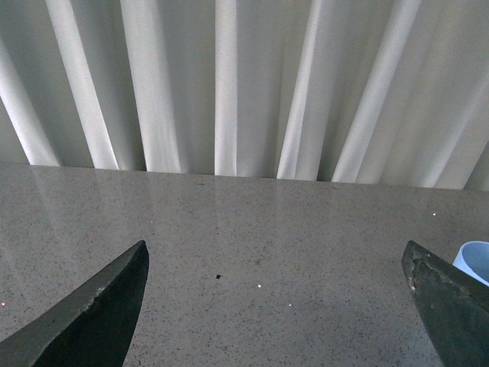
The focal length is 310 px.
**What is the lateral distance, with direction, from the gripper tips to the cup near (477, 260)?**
Right by 27.1 cm

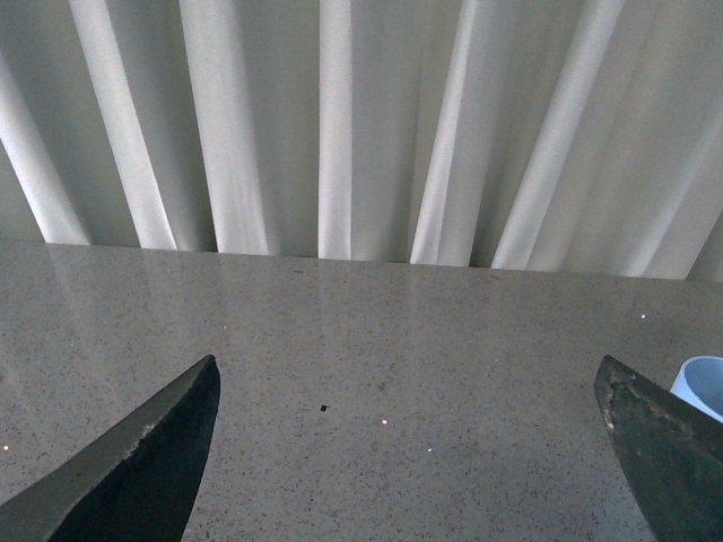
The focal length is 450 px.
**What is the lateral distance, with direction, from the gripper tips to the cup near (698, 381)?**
Right by 26.3 cm

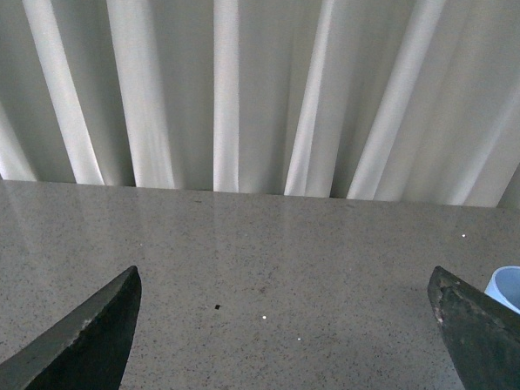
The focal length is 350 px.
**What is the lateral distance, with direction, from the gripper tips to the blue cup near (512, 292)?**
Right by 27.1 cm

